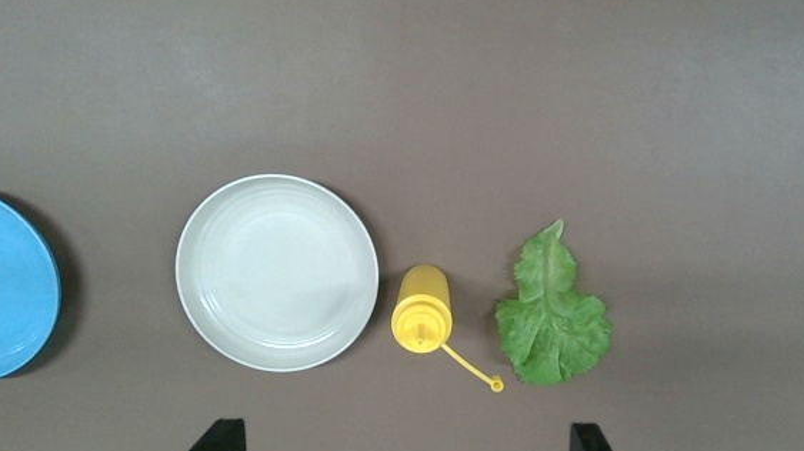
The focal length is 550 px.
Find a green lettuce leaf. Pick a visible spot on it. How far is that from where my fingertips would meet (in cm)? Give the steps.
Where the fingertips would meet: at (412, 436), depth ≈ 16.4 cm
Green lettuce leaf: at (554, 328), depth ≈ 57.0 cm
Forward = object depth - fingertip depth = 57.0 - 16.4 = 40.6 cm
Right of the fingertips ≈ 12.0 cm
Down from the fingertips ≈ 3.7 cm
Total distance = sqrt(forward^2 + right^2 + down^2) = sqrt(40.6^2 + 12.0^2 + 3.7^2) = 42.5 cm
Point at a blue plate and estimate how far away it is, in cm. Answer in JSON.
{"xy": [24, 289], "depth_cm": 54.7}
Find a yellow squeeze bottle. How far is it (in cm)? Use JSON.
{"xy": [421, 318], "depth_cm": 42.3}
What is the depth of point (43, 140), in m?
0.541
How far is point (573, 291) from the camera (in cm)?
57.3
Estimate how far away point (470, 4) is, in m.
0.533
